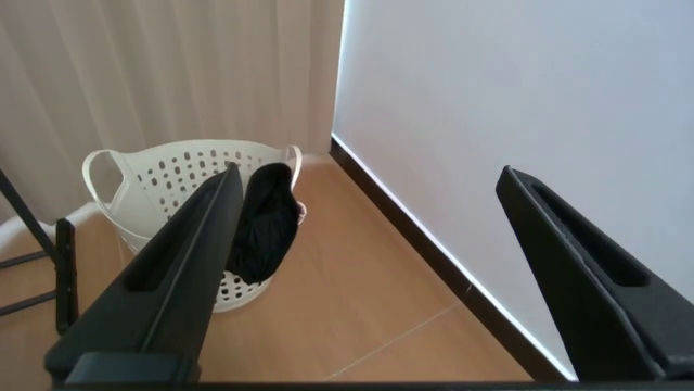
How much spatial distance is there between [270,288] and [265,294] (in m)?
0.025

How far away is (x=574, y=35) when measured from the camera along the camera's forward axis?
617 millimetres

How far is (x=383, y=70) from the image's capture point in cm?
111.4

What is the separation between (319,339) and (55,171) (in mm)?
927

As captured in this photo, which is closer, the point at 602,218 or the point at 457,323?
the point at 602,218

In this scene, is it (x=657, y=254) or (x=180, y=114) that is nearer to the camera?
(x=657, y=254)

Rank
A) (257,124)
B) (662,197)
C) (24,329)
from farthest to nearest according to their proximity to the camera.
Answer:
(257,124) > (24,329) > (662,197)

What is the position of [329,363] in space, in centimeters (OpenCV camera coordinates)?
(-3.9, 41.1, 86.0)

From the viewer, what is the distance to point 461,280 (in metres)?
1.033

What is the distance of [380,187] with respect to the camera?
130.7cm

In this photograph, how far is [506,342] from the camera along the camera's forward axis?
933mm

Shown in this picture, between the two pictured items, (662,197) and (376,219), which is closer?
(662,197)

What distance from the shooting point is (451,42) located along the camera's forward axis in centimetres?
85.3

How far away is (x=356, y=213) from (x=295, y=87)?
513mm

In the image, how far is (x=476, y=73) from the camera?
0.814 meters

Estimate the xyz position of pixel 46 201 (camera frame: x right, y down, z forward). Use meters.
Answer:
(-0.921, 0.015, 1.063)

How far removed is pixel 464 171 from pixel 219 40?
2.651ft

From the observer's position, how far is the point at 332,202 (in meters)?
1.344

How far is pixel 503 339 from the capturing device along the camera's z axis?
0.942m

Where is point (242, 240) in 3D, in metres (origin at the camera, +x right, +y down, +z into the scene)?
(-0.201, 0.086, 0.688)

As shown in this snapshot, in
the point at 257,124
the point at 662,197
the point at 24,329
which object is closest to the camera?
the point at 662,197

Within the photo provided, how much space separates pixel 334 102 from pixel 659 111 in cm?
105.1

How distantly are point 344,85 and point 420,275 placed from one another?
755mm
